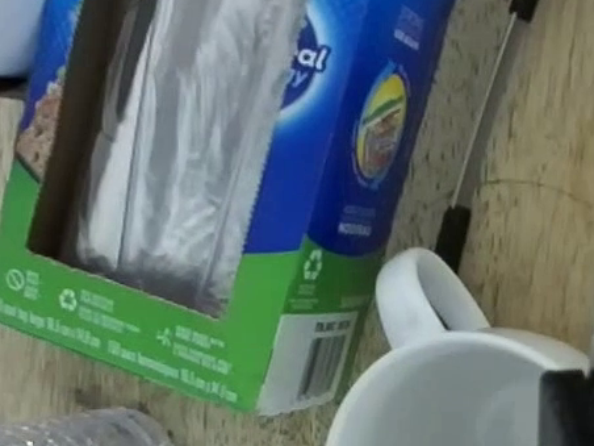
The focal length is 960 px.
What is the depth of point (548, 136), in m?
0.390
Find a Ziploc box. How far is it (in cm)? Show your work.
Pixel: (255, 358)
Opposite edges: (34, 66), (408, 159)
Size in pixels = sqrt((408 - 34)^2 + (159 - 66)^2) = 385 px
True size ≈ 14.8 cm
Distance from the camera = focal length * true size / size in pixels = 960 * 14.8 / 385 = 36.9 cm
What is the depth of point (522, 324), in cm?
39.7
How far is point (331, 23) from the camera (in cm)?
33.0
